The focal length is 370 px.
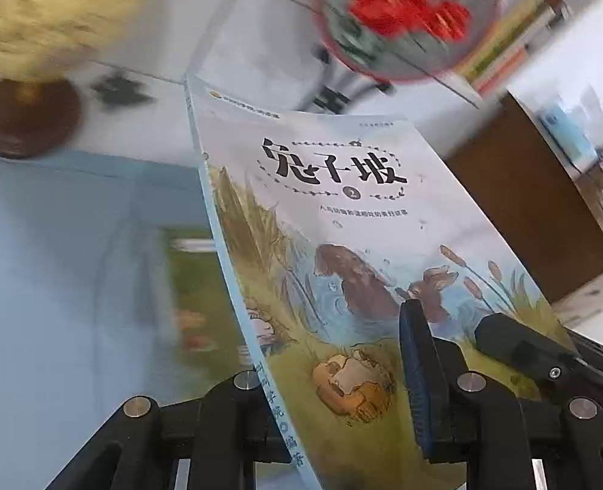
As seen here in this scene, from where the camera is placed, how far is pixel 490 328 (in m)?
0.14

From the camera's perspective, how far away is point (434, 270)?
14.8 cm

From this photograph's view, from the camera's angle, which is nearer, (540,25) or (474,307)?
(474,307)

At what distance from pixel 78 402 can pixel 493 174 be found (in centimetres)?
70.3

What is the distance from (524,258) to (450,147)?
282 millimetres

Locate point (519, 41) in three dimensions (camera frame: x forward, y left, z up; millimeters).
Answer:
(513, -384, 367)

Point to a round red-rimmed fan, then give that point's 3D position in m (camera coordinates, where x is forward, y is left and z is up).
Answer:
(406, 0), at (0.315, -0.102, 0.255)

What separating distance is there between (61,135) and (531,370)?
1.391ft

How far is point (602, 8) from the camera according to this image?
1.309 ft

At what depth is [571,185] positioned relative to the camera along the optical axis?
18.59 inches

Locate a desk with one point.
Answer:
(32, 296)

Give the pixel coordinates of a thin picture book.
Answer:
(353, 272)

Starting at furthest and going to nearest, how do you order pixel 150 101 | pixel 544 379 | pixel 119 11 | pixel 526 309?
1. pixel 150 101
2. pixel 119 11
3. pixel 526 309
4. pixel 544 379

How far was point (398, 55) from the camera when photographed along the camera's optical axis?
1.224 ft

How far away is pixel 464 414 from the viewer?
71 millimetres

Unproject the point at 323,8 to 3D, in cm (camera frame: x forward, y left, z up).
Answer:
(32.6, -1.5, 24.2)

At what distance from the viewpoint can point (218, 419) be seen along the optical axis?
70 millimetres

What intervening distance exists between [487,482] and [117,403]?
0.26 metres

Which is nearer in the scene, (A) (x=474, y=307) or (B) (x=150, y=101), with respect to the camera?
(A) (x=474, y=307)

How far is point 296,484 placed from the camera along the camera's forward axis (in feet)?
0.87
